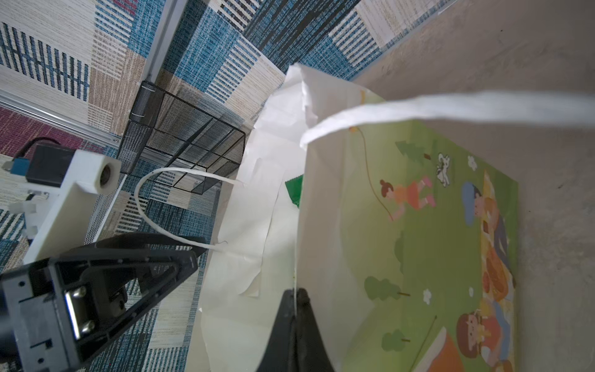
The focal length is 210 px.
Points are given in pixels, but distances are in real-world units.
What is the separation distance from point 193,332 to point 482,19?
1076 millimetres

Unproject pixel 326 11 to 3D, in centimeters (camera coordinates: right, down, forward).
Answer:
(7.0, -34.4, 44.8)

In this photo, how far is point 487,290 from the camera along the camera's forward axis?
7.12 inches

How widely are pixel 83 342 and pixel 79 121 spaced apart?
2.956ft

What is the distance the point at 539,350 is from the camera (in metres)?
0.20

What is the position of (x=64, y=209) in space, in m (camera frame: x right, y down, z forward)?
(-0.176, 0.018, 0.160)

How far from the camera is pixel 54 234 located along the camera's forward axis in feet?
0.50

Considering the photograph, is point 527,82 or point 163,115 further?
point 163,115

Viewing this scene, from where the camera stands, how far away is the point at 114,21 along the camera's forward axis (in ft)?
1.53

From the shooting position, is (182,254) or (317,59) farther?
(317,59)

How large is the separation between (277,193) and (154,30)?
50.9 centimetres

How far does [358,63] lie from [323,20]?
0.14 m

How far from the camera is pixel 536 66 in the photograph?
10.56 inches

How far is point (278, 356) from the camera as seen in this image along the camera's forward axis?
0.06 metres

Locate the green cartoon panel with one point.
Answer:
(434, 241)

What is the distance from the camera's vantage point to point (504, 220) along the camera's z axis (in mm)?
217

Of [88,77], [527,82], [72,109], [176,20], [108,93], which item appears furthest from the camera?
[72,109]

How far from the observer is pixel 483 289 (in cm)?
17.9
